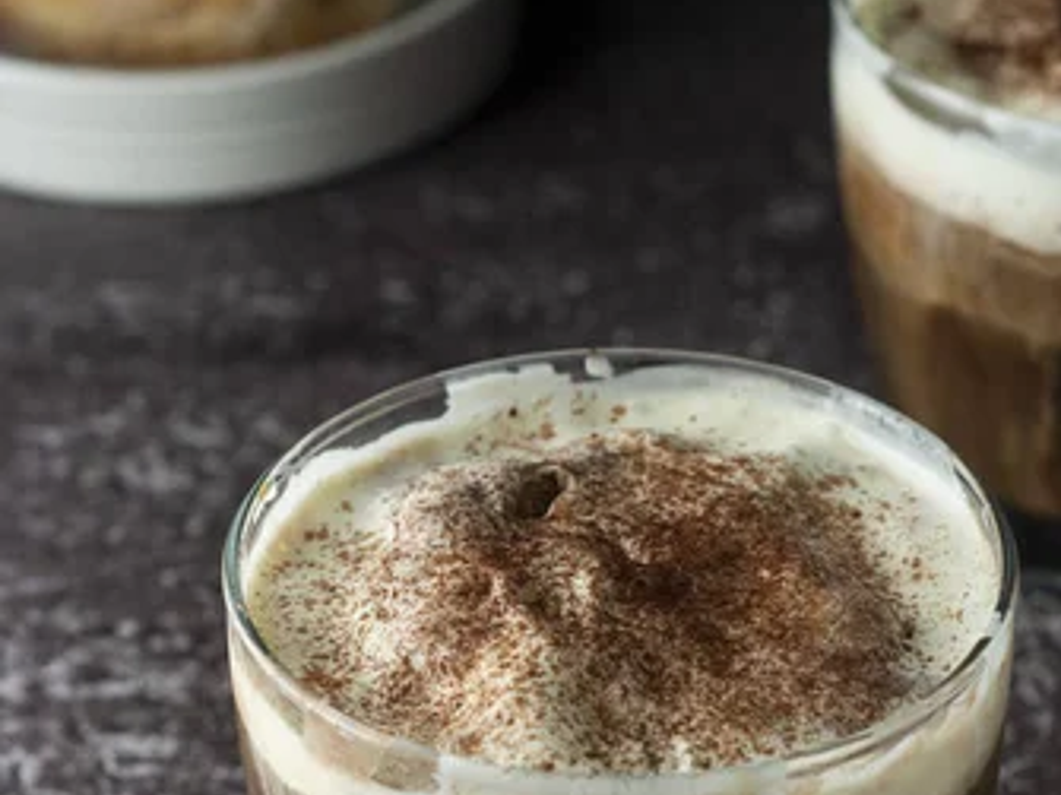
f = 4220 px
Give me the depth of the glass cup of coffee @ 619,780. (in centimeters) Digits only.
42.2

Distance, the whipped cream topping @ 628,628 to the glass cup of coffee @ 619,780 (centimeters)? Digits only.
2.8

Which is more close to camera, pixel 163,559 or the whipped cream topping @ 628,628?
whipped cream topping @ 628,628

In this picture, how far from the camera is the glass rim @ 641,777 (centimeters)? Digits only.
42.3

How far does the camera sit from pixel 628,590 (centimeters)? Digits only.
45.2

